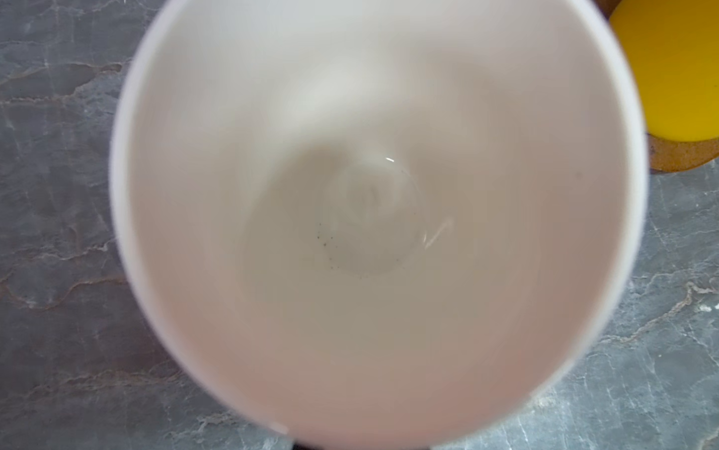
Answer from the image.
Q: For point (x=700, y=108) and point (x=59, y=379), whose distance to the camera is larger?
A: Point (x=59, y=379).
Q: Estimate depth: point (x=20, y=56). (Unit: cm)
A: Approx. 16.8 cm.
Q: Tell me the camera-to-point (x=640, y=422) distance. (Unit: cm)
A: Approx. 18.2 cm.
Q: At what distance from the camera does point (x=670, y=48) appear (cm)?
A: Approx. 13.4 cm.
